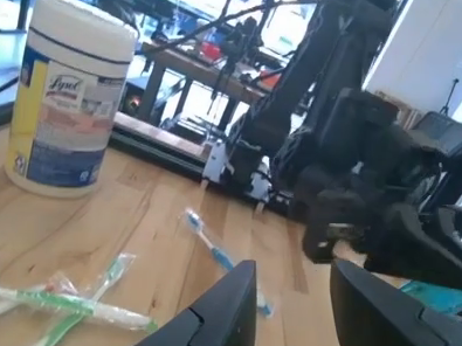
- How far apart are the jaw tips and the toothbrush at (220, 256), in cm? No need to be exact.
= 39
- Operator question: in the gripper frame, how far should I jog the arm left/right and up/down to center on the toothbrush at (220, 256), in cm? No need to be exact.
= 7 left, 18 down
